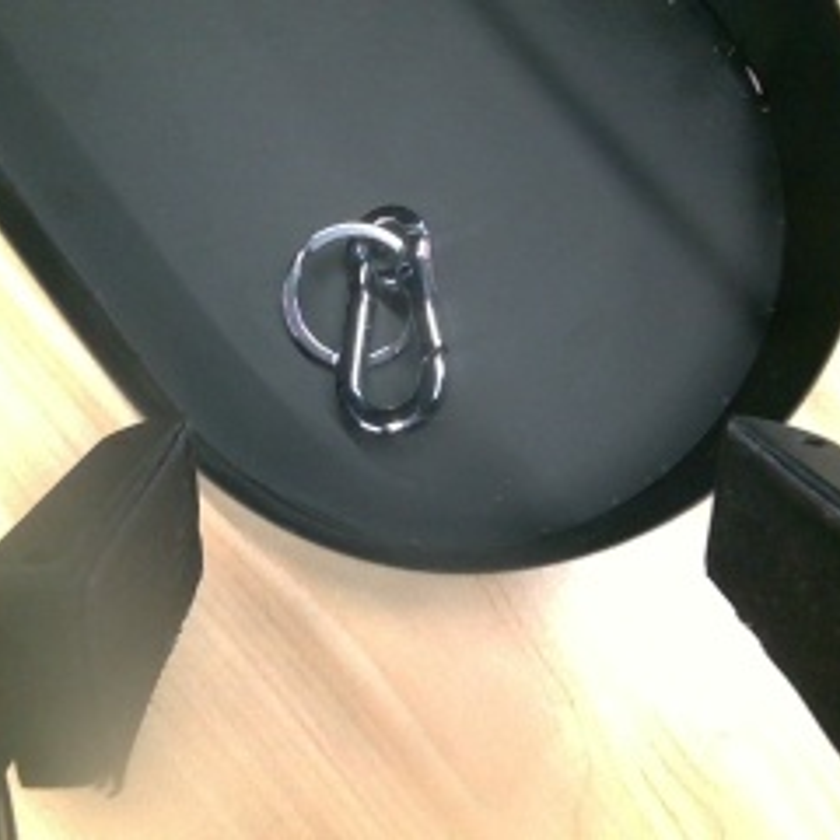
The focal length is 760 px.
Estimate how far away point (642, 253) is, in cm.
17.0
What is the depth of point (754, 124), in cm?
17.2
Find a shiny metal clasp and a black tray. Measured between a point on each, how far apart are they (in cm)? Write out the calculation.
Shiny metal clasp: at (390, 267), depth: about 16.8 cm
Black tray: at (621, 145), depth: about 17.1 cm
Offset across the image: about 5.9 cm
Depth offset = 17.1 - 16.8 = 0.3 cm
Total distance = sqrt(offset across the image^2 + depth offset^2) = sqrt(5.9^2 + 0.3^2) = 5.9 cm
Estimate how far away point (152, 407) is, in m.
0.16
